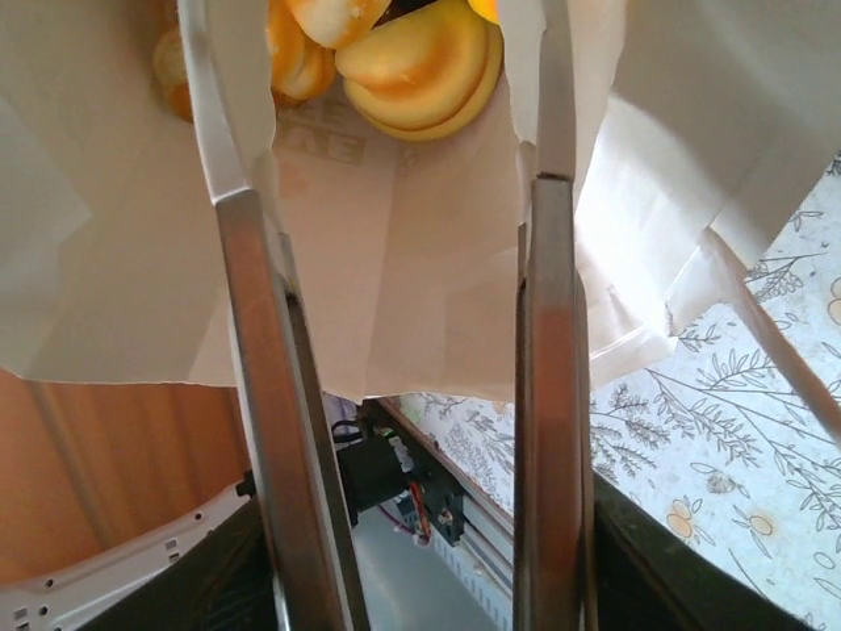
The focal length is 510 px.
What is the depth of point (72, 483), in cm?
66.3
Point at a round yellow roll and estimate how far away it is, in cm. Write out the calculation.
Pixel: (427, 53)
Opposite edges: (351, 99), (490, 41)
Apparent span = √((490 − 351)² + (99 − 41)²) = 151 px
Actual span ≈ 5.8 cm
Depth = focal length × actual span / apparent span = 510 × 5.8 / 151 = 19.6 cm
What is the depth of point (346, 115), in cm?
24.1
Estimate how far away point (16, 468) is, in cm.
62.0
